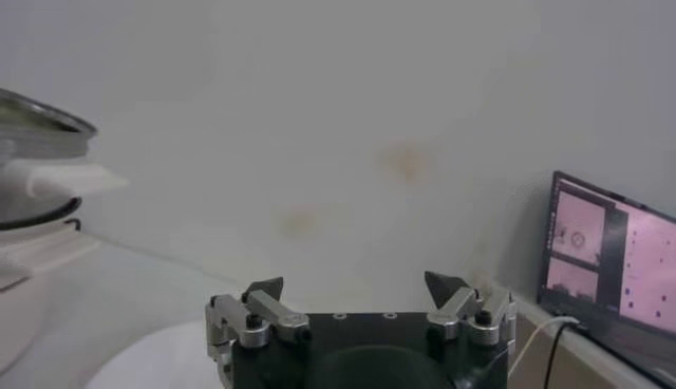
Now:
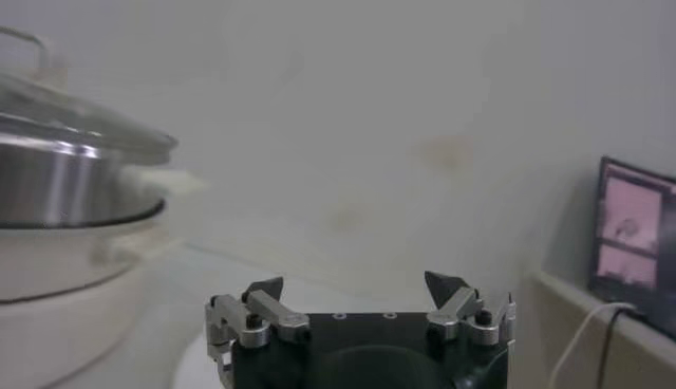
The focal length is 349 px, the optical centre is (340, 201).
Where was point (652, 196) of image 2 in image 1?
[597, 210]
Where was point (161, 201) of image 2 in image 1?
[72, 200]
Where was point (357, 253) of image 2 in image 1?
[310, 260]
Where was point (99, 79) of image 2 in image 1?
[22, 56]
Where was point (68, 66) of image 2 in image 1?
out of view
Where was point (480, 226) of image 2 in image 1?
[436, 236]
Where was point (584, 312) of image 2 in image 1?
[533, 326]
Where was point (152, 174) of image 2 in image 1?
[52, 171]
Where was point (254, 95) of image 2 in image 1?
[204, 88]
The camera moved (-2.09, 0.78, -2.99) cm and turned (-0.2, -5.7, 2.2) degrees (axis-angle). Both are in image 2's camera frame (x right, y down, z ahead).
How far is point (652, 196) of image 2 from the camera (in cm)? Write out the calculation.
Match in image 1: (597, 210)
Lens distortion: small
With the camera's turn undone = (597, 210) rotated by (0.2, 5.7, -2.2) degrees = (655, 198)
Disparity in x = 655 − 652 = 3 px, too small to triangulate
Depth ≈ 66.6 cm
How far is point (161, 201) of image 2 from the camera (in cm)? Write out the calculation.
Match in image 1: (72, 200)
Lens distortion: small
With the camera's turn undone = (72, 200) rotated by (0.2, 5.7, -2.2) degrees = (124, 208)
Disparity in x = 124 − 161 = -37 px
Pixels from centre = 124 − 340 = -216 px
Depth = (focal length × move right − pixels from centre × move ahead) / disparity = (349 × (-2.09) − (-216) × (-2.99)) / (-37) = (-729.41 − 645.84) / (-37) = -1375.25 / (-37) = 37.2 cm
